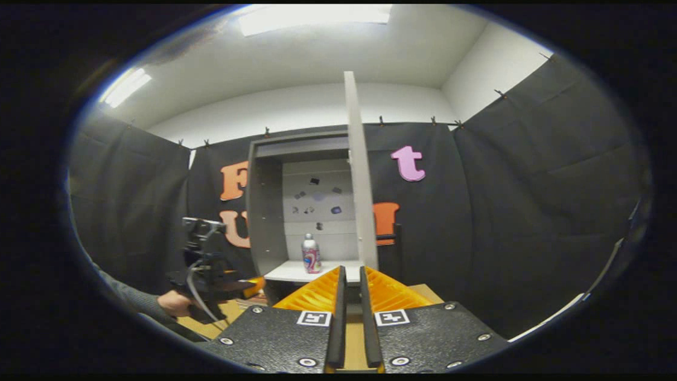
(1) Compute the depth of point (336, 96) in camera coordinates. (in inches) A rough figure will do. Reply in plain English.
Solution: Point (336, 96) has a depth from the camera of 58 inches.
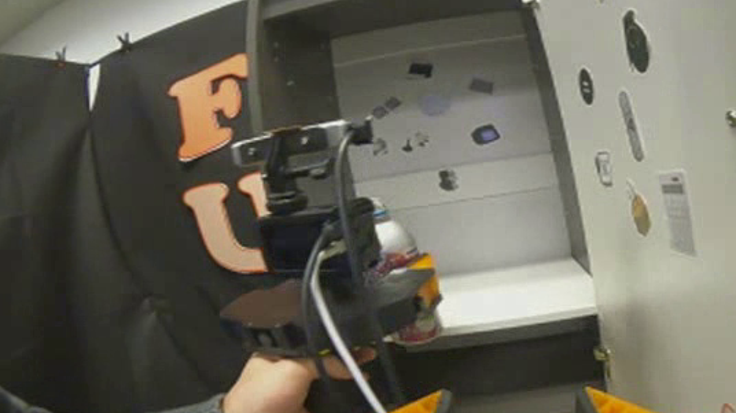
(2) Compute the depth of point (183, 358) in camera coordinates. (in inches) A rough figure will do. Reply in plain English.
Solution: Point (183, 358) has a depth from the camera of 45 inches.
